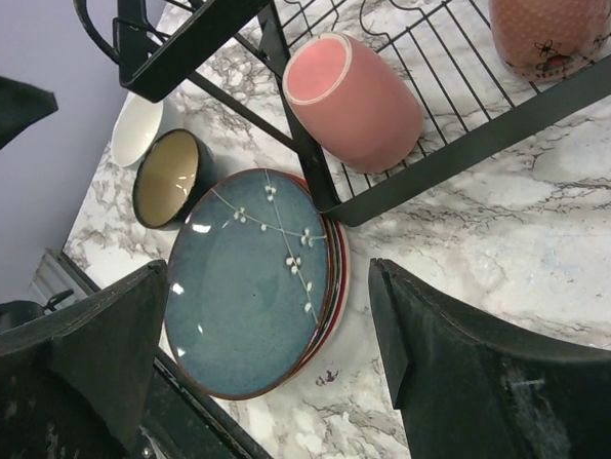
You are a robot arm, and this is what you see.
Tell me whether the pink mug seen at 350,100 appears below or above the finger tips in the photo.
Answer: The pink mug seen at 350,100 appears above the finger tips in the photo.
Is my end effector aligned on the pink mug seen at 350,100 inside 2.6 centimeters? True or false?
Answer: False
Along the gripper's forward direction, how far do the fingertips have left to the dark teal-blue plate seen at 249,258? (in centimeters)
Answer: About 14.3 centimeters, forward only.
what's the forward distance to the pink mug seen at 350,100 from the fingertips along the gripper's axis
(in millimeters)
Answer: That'd be 153 millimeters.
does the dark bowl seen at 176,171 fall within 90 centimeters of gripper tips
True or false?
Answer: True
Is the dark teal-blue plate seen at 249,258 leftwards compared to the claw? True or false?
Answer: True
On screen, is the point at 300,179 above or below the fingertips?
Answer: In the photo, the point at 300,179 is above the fingertips.
